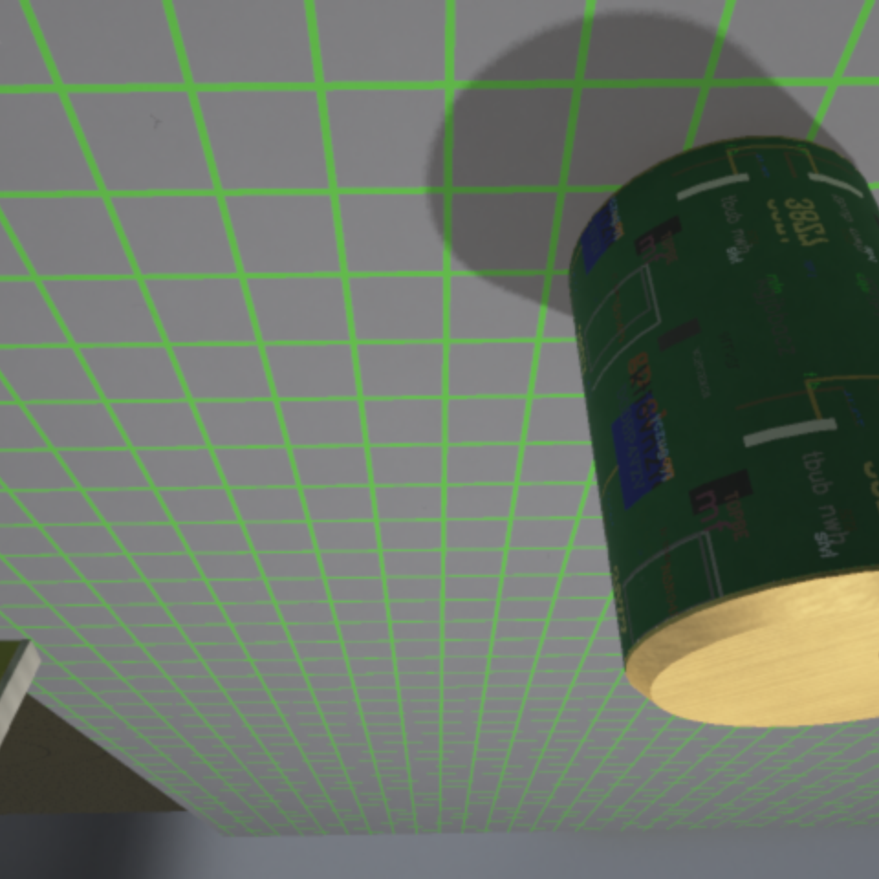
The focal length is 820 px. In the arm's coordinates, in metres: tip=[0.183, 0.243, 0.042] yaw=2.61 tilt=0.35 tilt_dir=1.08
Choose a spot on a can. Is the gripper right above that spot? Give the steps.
Can: pixel (782, 444)
Spot straight below the gripper: (440, 76)
Error right in the picture ≈ 0.054 m
Error up in the picture ≈ -0.016 m
Picture right, in the arm's axes = (cos(yaw), sin(yaw)) = (cos(2.61), sin(2.61)) = (-0.862, 0.507)
Picture up, in the arm's axes = (-sin(yaw), cos(yaw)) = (-0.507, -0.862)
Move = error right × picture right + error up × picture up = 0.054 × (-0.862, 0.507) + (-0.016) × (-0.507, -0.862) = (-0.038, 0.041) m
New position = tip + move = (0.183, 0.243) + (-0.038, 0.041) = (0.145, 0.284) m
Length of the move = √((-0.038)² + 0.041²) = 0.056 m
Lined up (within 0.02 m)? 0.056 ≥ 0.02, so no
